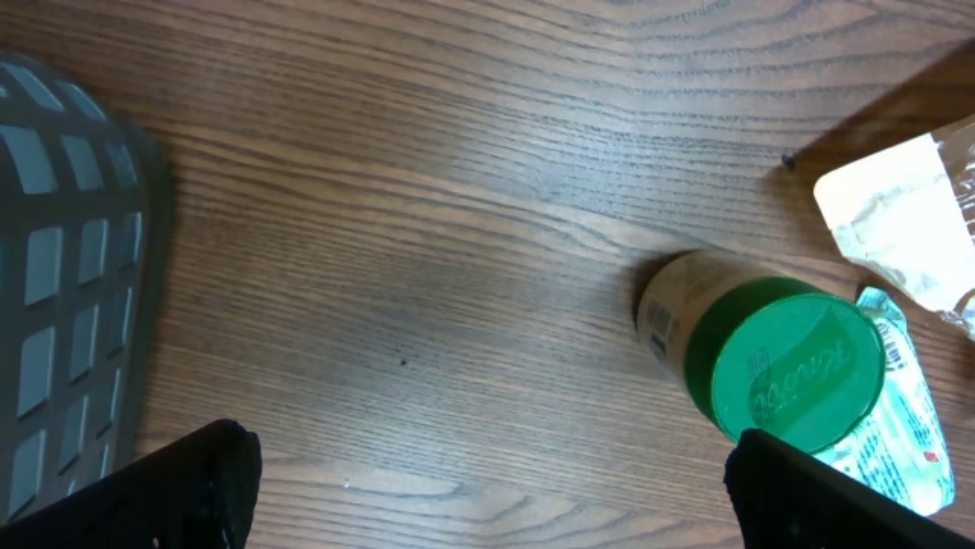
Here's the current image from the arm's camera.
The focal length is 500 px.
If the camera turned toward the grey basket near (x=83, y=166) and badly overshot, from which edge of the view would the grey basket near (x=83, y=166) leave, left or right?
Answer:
Right
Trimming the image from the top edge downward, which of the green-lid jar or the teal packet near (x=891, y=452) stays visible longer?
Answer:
The teal packet
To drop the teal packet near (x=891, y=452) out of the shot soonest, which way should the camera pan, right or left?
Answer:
Left
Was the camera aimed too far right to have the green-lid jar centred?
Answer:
No
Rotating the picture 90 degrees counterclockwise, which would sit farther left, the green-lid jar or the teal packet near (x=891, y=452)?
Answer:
The green-lid jar
